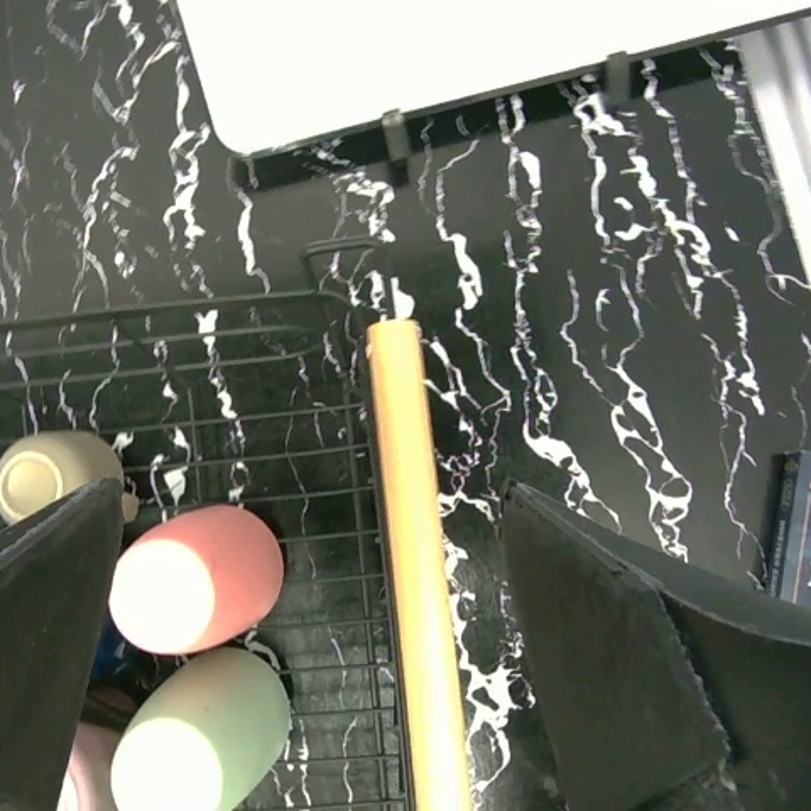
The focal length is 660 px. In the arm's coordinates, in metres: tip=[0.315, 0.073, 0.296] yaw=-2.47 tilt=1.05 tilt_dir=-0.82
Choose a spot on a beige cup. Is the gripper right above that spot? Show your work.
Beige cup: at (44, 465)
Where the gripper would land: (375, 516)
Error right in the picture ≈ -0.181 m
Error up in the picture ≈ 0.029 m
Picture right, in the arm's axes = (cos(yaw), sin(yaw)) = (cos(-2.47), sin(-2.47)) = (-0.783, -0.622)
Picture up, in the arm's axes = (-sin(yaw), cos(yaw)) = (0.622, -0.783)
Move = error right × picture right + error up × picture up = -0.181 × (-0.783, -0.622) + 0.029 × (0.622, -0.783) = (0.160, 0.090) m
New position = tip + move = (0.315, 0.073) + (0.160, 0.090) = (0.475, 0.163) m
Distance to move = √(0.160² + 0.090²) = 0.184 m
Lined up (within 0.02 m)? 0.184 ≥ 0.02, so no
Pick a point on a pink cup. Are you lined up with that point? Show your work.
Pink cup: at (198, 578)
Where the gripper would land: (375, 516)
Error right in the picture ≈ -0.074 m
Error up in the picture ≈ -0.029 m
Picture right, in the arm's axes = (cos(yaw), sin(yaw)) = (cos(-2.47), sin(-2.47)) = (-0.783, -0.622)
Picture up, in the arm's axes = (-sin(yaw), cos(yaw)) = (0.622, -0.783)
Move = error right × picture right + error up × picture up = -0.074 × (-0.783, -0.622) + (-0.029) × (0.622, -0.783) = (0.040, 0.069) m
New position = tip + move = (0.315, 0.073) + (0.040, 0.069) = (0.355, 0.142) m
Distance to move = √(0.040² + 0.069²) = 0.080 m
Lined up (within 0.02 m)? 0.080 ≥ 0.02, so no
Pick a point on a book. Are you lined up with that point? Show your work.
Book: at (800, 566)
Where the gripper would land: (375, 516)
Error right in the picture ≈ 0.244 m
Error up in the picture ≈ -0.032 m
Picture right, in the arm's axes = (cos(yaw), sin(yaw)) = (cos(-2.47), sin(-2.47)) = (-0.783, -0.622)
Picture up, in the arm's axes = (-sin(yaw), cos(yaw)) = (0.622, -0.783)
Move = error right × picture right + error up × picture up = 0.244 × (-0.783, -0.622) + (-0.032) × (0.622, -0.783) = (-0.211, -0.127) m
New position = tip + move = (0.315, 0.073) + (-0.211, -0.127) = (0.104, -0.054) m
Distance to move = √((-0.211)² + (-0.127)²) = 0.246 m
Lined up (within 0.02 m)? 0.246 ≥ 0.02, so no
